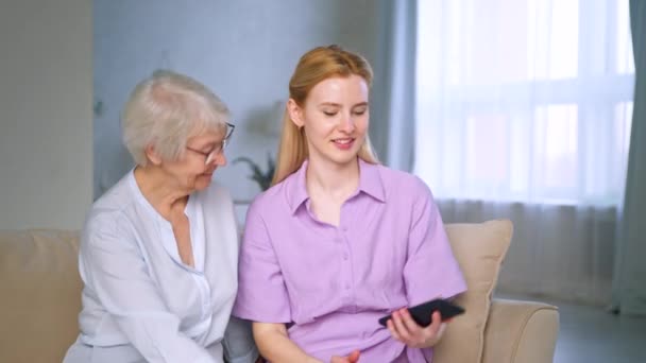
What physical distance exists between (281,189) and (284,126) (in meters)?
0.16

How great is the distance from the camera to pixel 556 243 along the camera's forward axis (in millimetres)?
5398

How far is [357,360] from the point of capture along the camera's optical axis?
1672mm

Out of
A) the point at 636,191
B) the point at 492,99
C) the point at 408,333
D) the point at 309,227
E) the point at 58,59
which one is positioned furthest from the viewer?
the point at 492,99

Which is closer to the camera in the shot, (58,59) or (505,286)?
(58,59)

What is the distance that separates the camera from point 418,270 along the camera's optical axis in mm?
1735

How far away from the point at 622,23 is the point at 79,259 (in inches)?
166

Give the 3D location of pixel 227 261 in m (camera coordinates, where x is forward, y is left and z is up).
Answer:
(1.75, 0.21, -0.18)

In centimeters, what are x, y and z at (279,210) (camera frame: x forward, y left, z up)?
(182, 10, -7)

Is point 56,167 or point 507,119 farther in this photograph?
point 507,119

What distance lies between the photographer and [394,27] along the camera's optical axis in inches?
253

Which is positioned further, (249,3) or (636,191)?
(249,3)

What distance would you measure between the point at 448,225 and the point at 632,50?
3389 millimetres

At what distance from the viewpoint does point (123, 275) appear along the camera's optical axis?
155 cm

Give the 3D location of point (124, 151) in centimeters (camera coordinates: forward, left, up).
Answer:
(570, 144, 22)

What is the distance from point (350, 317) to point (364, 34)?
538cm

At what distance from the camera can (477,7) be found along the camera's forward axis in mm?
5801

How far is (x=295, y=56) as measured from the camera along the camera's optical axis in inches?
263

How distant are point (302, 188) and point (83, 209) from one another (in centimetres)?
193

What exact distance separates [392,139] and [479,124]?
0.87 m

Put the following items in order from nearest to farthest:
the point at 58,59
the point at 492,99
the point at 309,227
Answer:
the point at 309,227
the point at 58,59
the point at 492,99

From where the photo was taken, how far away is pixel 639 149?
4.85 metres

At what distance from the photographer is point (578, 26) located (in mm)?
5180
